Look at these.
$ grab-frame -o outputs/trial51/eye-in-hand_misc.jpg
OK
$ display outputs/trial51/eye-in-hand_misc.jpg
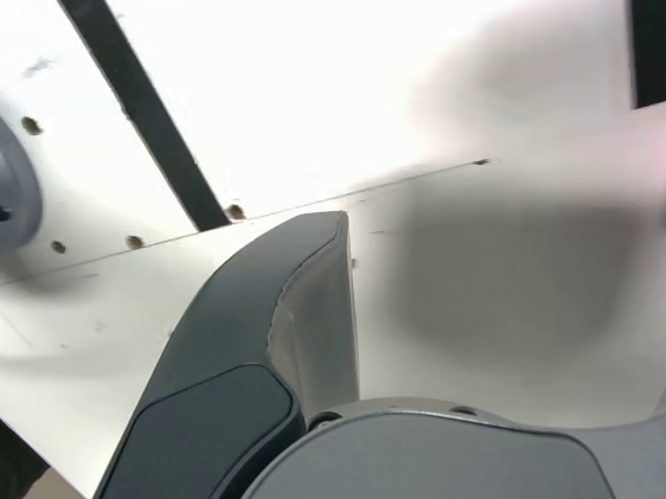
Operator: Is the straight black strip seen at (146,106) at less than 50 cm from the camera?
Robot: Yes
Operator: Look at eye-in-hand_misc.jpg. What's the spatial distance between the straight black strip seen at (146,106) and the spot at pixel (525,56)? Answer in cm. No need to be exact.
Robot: 15
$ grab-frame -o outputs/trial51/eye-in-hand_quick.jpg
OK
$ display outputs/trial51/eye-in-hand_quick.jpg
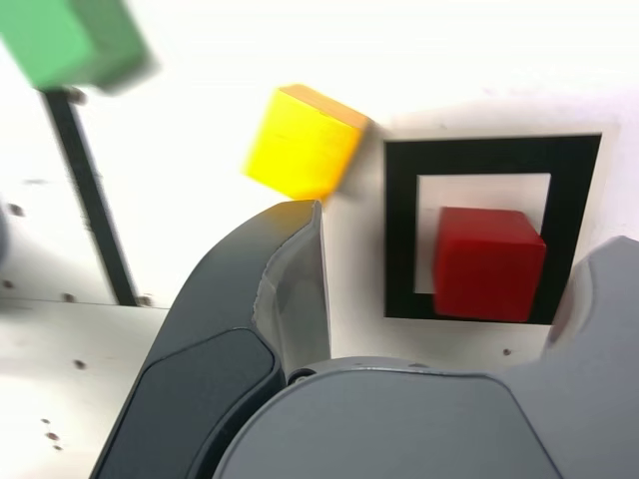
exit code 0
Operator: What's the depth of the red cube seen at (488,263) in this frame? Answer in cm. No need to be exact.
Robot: 17
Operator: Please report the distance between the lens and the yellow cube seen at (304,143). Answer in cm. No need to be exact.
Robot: 16
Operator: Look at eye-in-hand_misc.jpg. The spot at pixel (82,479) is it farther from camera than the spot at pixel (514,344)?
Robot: Yes
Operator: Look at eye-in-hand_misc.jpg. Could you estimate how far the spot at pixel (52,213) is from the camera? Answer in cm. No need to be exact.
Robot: 25
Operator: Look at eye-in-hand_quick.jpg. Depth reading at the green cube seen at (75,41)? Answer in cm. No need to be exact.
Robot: 16
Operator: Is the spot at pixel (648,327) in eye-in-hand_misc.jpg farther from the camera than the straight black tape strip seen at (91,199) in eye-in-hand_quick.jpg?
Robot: No
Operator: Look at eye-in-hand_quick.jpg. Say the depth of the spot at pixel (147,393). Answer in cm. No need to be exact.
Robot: 7
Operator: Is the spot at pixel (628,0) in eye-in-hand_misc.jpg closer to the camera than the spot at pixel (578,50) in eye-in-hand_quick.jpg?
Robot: Yes
